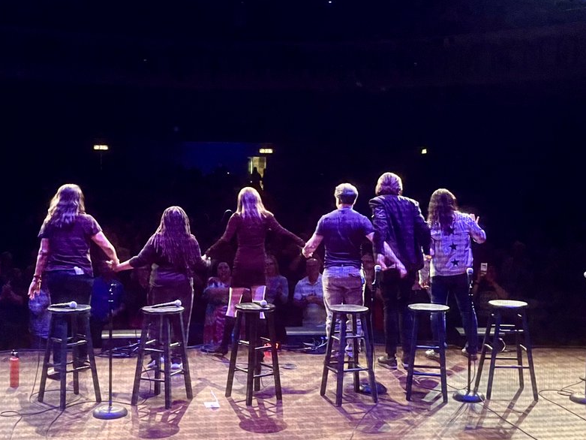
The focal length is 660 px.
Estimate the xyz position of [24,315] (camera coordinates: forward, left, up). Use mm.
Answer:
(6449, 2672, -952)

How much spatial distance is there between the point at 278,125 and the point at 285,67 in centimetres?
97

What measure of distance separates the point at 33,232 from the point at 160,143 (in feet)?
11.6

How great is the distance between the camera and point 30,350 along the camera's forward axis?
619 centimetres

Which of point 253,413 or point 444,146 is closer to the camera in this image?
point 253,413

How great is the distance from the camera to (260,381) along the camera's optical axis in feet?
17.0

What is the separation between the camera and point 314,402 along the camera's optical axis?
4.63m

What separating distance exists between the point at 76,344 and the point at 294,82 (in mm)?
7634

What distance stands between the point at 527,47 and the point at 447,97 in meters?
1.44

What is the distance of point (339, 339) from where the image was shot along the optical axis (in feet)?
15.3

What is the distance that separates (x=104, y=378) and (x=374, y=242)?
243 centimetres

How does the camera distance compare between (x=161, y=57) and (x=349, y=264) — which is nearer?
(x=349, y=264)

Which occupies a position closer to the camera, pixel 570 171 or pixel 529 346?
pixel 529 346

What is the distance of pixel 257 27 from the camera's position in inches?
439

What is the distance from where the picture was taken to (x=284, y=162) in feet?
40.2

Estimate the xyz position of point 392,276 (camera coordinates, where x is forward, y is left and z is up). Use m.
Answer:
(5.33, -0.80, -0.46)

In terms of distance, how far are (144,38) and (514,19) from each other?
6.01m

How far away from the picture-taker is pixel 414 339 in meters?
4.66

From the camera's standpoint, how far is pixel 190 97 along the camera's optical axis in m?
11.2

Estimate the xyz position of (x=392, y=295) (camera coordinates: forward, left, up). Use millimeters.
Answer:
(5424, -821, -622)

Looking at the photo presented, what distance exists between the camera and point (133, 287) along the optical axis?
278 inches
